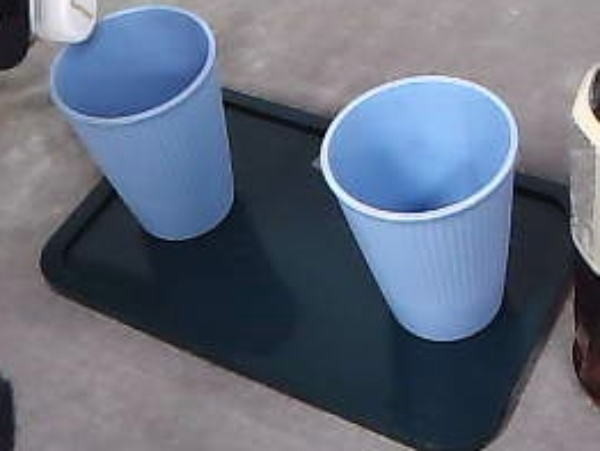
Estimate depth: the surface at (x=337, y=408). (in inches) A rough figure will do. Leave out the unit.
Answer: 19
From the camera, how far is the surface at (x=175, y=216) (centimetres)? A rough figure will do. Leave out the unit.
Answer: 54
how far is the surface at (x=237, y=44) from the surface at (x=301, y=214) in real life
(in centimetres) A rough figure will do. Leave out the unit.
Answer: 16
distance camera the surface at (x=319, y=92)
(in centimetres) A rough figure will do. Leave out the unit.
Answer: 62
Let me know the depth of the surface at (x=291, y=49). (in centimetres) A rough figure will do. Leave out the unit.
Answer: 65
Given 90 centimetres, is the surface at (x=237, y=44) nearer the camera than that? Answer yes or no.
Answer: yes
